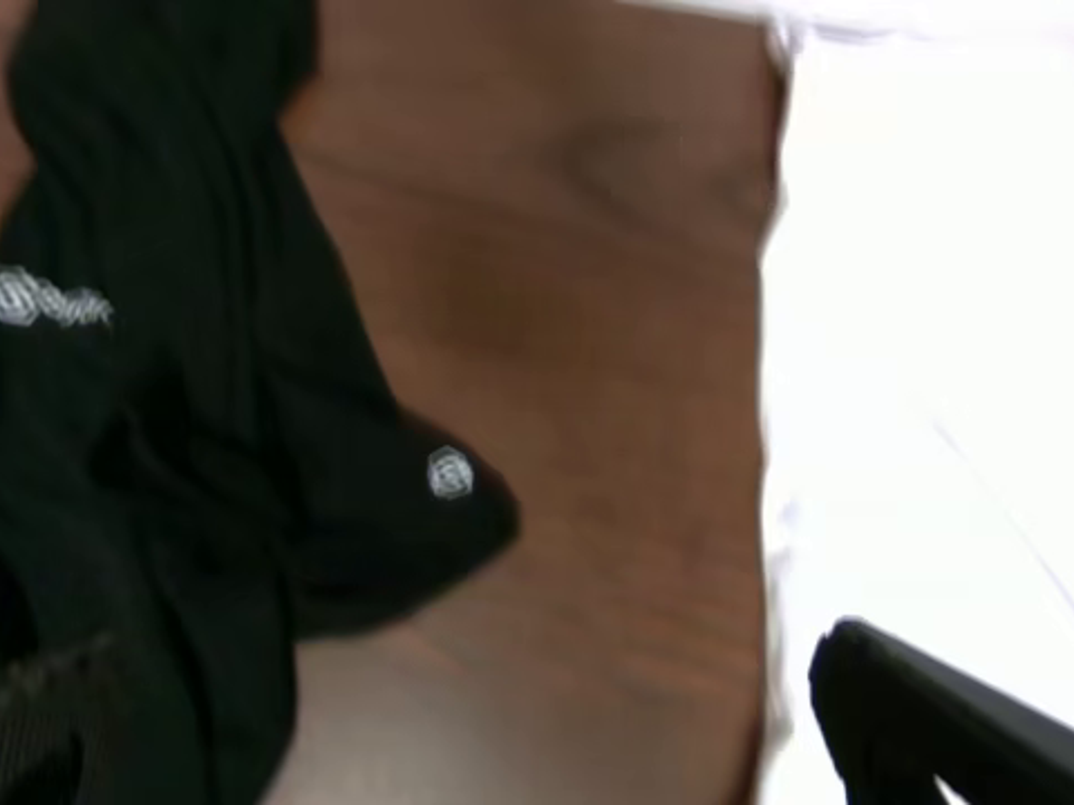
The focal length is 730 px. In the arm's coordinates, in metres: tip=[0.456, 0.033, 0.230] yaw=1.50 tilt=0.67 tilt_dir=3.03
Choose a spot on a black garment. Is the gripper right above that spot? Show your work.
Black garment: pixel (186, 495)
Spot straight below the gripper: (452, 589)
Error right in the image ≈ -0.109 m
Error up in the image ≈ 0.037 m
Image right, in the arm's axes = (cos(yaw), sin(yaw)) = (cos(1.50), sin(1.50)) = (0.071, 0.997)
Image up, in the arm's axes = (-sin(yaw), cos(yaw)) = (-0.997, 0.071)
Move = error right × image right + error up × image up = -0.109 × (0.071, 0.997) + 0.037 × (-0.997, 0.071) = (-0.045, -0.106) m
Target = tip + move = (0.456, 0.033) + (-0.045, -0.106) = (0.411, -0.073) m
Distance to move = √((-0.045)² + (-0.106)²) = 0.115 m
Lined up (within 0.02 m)? 0.115 ≥ 0.02, so no
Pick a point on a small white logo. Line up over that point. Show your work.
Small white logo: pixel (23, 298)
Spot straight below the gripper: (452, 589)
Error right in the image ≈ -0.203 m
Error up in the image ≈ 0.130 m
Image right, in the arm's axes = (cos(yaw), sin(yaw)) = (cos(1.50), sin(1.50)) = (0.071, 0.997)
Image up, in the arm's axes = (-sin(yaw), cos(yaw)) = (-0.997, 0.071)
Move = error right × image right + error up × image up = -0.203 × (0.071, 0.997) + 0.130 × (-0.997, 0.071) = (-0.144, -0.193) m
Target = tip + move = (0.456, 0.033) + (-0.144, -0.193) = (0.312, -0.160) m
Distance to move = √((-0.144)² + (-0.193)²) = 0.241 m
Already lined up (within 0.02 m)? 0.241 ≥ 0.02, so no
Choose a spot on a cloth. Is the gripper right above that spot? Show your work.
Cloth: pixel (972, 258)
Spot straight below the gripper: (452, 589)
Error right in the image ≈ 0.258 m
Error up in the image ≈ 0.164 m
Image right, in the arm's axes = (cos(yaw), sin(yaw)) = (cos(1.50), sin(1.50)) = (0.071, 0.997)
Image up, in the arm's axes = (-sin(yaw), cos(yaw)) = (-0.997, 0.071)
Move = error right × image right + error up × image up = 0.258 × (0.071, 0.997) + 0.164 × (-0.997, 0.071) = (-0.145, 0.269) m
Target = tip + move = (0.456, 0.033) + (-0.145, 0.269) = (0.311, 0.302) m
Distance to move = √((-0.145)² + 0.269²) = 0.306 m
Lined up (within 0.02 m)? 0.306 ≥ 0.02, so no
